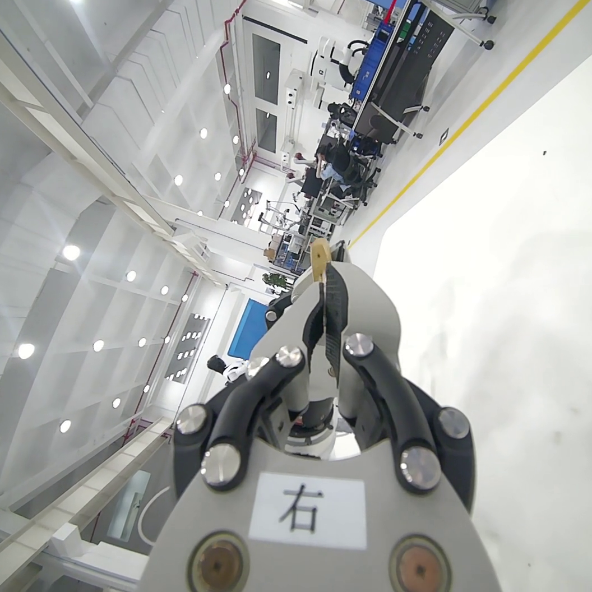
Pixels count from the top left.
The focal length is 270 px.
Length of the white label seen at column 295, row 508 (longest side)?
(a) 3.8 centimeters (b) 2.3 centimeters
(b) 2.3 centimeters
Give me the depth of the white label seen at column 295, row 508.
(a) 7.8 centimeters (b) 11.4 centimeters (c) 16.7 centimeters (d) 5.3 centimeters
(d) 5.3 centimeters
